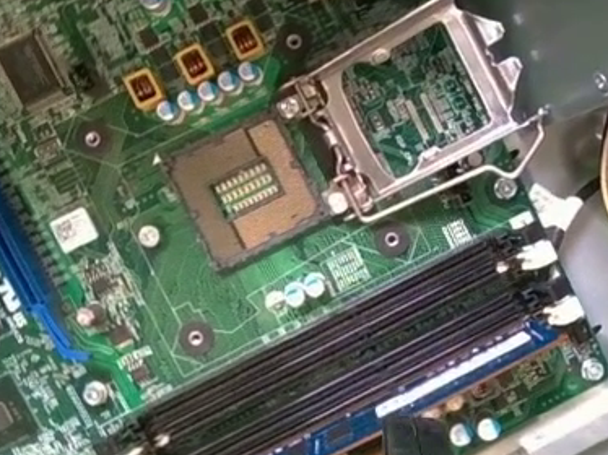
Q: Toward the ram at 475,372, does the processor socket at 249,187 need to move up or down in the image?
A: down
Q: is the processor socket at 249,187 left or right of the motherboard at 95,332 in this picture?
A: right
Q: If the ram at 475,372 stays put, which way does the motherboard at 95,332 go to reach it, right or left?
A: right
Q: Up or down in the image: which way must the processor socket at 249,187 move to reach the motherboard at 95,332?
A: down
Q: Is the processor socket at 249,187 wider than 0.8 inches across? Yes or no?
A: yes
